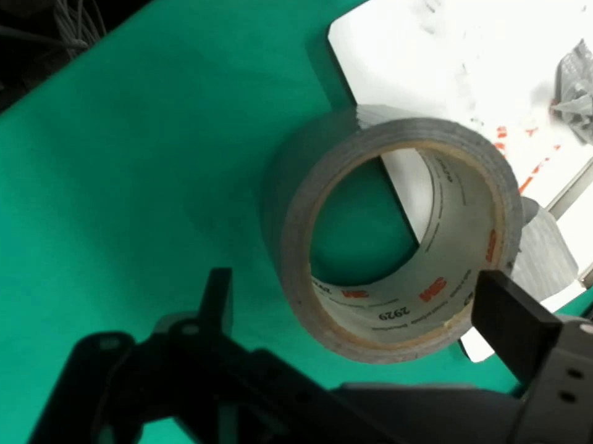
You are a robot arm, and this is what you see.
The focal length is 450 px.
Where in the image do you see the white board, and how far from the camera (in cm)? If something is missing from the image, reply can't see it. (428,55), 20.5 cm
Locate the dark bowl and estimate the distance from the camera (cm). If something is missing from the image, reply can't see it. can't see it
